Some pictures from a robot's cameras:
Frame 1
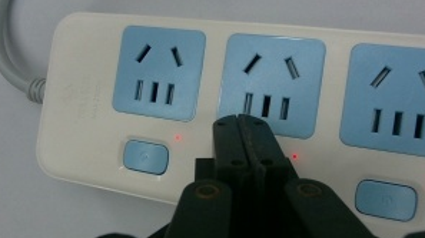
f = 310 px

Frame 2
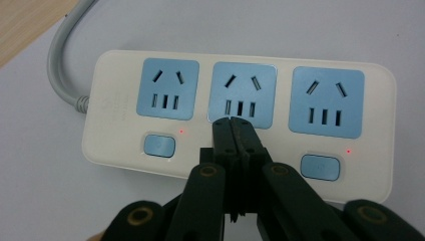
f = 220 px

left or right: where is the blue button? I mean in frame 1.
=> Right
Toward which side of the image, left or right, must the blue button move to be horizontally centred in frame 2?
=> Left
